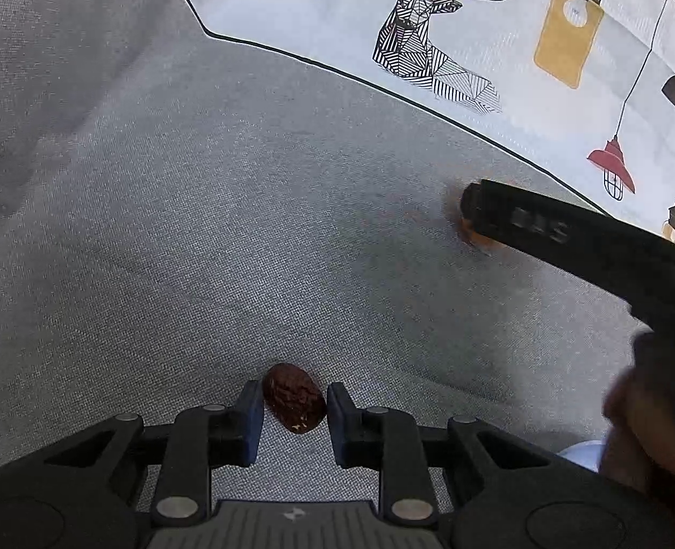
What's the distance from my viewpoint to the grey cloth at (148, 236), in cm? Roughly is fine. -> About 17 centimeters from the camera.
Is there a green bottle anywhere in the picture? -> No, there is no green bottle in view.
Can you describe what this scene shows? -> A black gripper has its two jaws on either side of a small, wrinkled, dark reddish-brown item that looks like a dried fruit, above a grey fabric surface. At the right, a blurry black device or tool reaches into view, with part of a hand near it and another small brownish item by its tip. White fabric printed with lamps and geometric line drawings runs across the top right.
